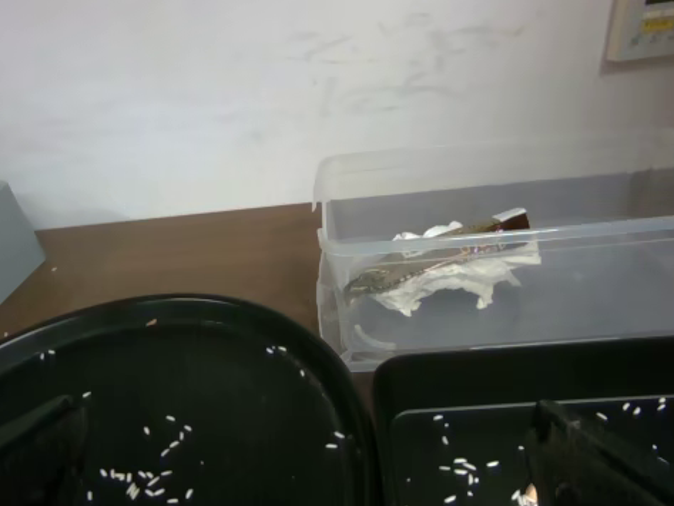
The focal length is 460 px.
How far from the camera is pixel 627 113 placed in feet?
1.910

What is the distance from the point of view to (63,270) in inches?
20.60

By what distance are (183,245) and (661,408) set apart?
47.2cm

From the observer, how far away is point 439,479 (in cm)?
26.2

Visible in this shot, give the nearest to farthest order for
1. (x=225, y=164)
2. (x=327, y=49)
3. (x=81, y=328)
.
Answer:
(x=81, y=328)
(x=327, y=49)
(x=225, y=164)

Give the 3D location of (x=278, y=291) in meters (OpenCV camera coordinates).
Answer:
(-0.057, 0.037, 0.447)

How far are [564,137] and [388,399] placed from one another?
453 mm

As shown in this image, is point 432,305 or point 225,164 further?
point 225,164

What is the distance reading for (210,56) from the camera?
53.4 centimetres

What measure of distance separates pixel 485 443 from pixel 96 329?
33.1 cm

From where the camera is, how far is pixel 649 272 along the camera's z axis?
0.326 meters

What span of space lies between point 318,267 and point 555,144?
34.8 centimetres

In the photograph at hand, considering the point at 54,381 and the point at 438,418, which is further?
the point at 54,381

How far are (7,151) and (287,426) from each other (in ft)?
1.808

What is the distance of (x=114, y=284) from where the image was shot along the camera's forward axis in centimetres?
48.4

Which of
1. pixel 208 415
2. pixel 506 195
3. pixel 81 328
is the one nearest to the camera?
pixel 208 415

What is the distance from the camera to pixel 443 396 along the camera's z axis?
302 mm

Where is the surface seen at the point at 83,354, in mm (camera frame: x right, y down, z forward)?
(-217, 87, 379)

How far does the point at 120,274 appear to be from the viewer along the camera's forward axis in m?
0.502

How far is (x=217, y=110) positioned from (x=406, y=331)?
1.209 feet

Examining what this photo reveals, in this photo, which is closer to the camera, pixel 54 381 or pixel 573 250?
pixel 573 250

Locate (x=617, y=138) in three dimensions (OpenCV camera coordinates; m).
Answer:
(0.346, -0.141, 0.595)

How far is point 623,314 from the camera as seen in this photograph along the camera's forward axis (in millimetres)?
356
